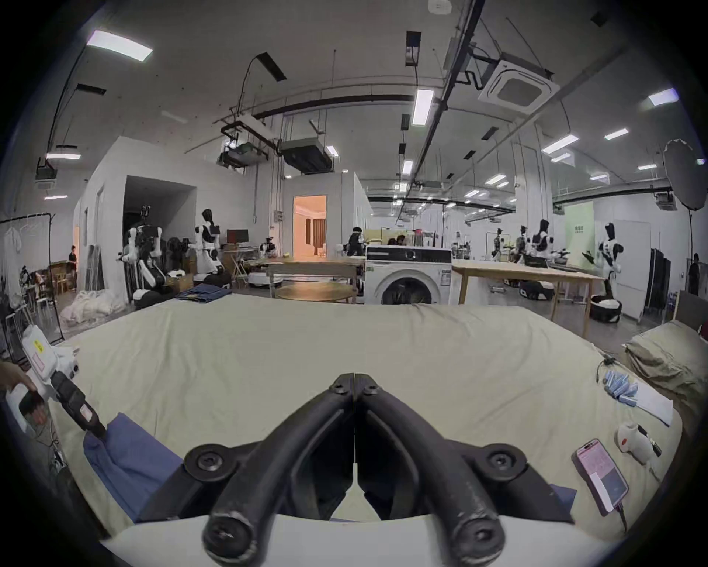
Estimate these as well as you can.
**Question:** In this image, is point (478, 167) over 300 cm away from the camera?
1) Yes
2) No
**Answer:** 1

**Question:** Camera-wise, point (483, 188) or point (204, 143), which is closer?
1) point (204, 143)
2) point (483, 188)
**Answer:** 1

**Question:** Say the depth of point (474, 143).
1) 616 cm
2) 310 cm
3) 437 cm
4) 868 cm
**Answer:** 1

